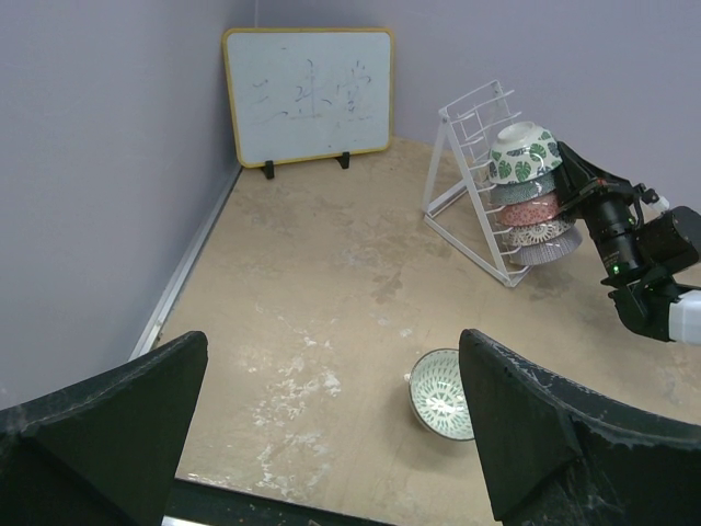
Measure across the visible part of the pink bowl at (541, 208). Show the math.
Physical size ≈ 8.7 cm
Opposite edges: (500, 222), (557, 203)
Size in pixels = √((557 − 500)² + (222 − 203)²) = 60 px
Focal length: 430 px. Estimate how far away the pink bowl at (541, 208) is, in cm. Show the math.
Distance from the camera = focal length × physical size / size in pixels = 430 × 8.7 / 60 = 62.3 cm
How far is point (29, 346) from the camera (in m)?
0.374
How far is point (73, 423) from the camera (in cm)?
8.0
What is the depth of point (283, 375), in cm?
56.0
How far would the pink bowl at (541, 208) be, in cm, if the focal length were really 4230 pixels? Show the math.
Distance from the camera = focal length × physical size / size in pixels = 4230 × 8.7 / 60 = 613.4 cm
